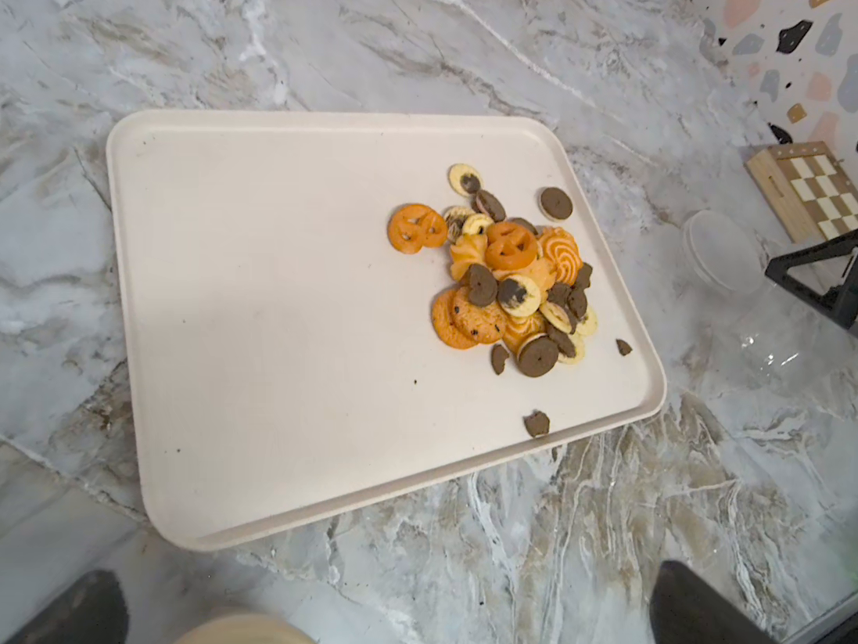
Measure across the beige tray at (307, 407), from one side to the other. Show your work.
Actual span ≈ 27.1 cm
Opposite edges: (369, 114), (409, 491)
Span in pixels = √((409 - 369)² + (491 - 114)²) = 379 px
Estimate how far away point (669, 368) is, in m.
0.439
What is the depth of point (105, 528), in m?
0.264
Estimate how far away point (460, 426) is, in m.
0.349
